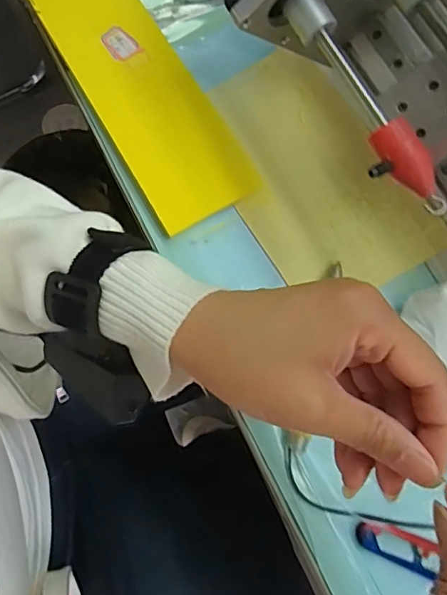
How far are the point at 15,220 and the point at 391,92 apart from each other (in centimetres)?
24.8

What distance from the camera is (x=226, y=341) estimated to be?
0.226 metres

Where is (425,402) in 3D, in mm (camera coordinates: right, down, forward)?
(79, 40, 231)

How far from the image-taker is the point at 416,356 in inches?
8.86

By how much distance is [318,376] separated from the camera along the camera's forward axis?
0.721 feet

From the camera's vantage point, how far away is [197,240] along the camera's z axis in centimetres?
36.8

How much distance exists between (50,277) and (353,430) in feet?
0.534

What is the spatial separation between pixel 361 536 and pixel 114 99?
13.75 inches

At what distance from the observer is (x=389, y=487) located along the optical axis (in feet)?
0.799

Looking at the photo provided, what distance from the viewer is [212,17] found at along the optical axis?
40.1 centimetres

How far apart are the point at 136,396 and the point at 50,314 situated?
0.213 ft

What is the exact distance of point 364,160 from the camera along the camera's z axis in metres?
0.385

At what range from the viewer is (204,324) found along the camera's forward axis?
23.0cm

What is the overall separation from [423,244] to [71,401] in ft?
1.161

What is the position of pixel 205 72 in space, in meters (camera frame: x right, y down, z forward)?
(-0.017, -0.186, 0.392)

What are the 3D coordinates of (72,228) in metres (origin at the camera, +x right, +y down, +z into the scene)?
(-0.084, -0.039, 0.263)

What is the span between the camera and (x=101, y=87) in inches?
14.96
